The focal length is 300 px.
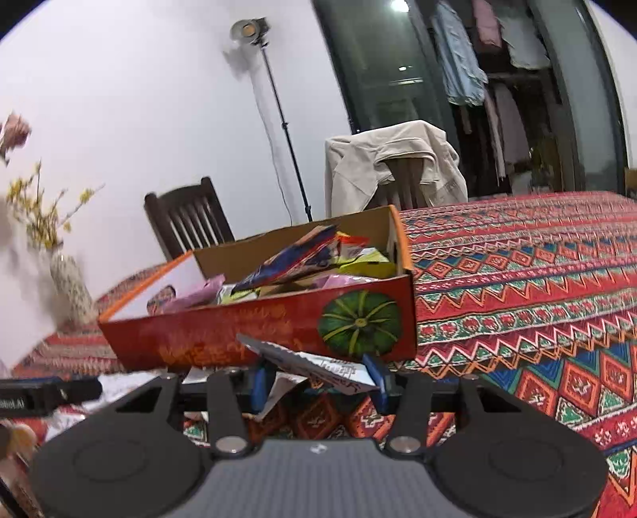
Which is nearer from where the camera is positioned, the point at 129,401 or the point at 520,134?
the point at 129,401

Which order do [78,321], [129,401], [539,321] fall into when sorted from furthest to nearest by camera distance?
[78,321] → [539,321] → [129,401]

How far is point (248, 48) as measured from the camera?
140.3cm

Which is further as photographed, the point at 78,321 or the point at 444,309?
the point at 78,321

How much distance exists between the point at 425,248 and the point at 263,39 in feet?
6.15

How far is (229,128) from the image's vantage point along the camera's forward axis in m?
1.36

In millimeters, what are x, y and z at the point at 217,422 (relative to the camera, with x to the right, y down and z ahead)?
(-25, 33, 64)

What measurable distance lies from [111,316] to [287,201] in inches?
65.38

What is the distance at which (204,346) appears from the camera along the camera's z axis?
0.777 feet

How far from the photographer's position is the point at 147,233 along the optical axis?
873mm

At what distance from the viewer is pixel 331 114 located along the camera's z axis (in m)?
1.66

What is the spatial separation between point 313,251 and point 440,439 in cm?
19.9

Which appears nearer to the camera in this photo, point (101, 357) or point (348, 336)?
point (348, 336)

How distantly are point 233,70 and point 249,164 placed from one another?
27.57 inches

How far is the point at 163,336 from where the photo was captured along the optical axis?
0.24m

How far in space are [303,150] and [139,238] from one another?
1240 millimetres

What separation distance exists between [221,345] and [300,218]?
173.3 centimetres

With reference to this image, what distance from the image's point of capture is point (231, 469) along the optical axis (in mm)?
47

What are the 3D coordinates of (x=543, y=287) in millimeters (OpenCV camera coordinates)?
(223, 0, 233)

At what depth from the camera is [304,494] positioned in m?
0.04

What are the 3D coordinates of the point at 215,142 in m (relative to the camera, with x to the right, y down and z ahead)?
(-0.507, -0.712, 1.259)

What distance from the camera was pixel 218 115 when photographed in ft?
4.21

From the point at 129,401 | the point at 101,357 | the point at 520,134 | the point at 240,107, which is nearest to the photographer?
the point at 129,401
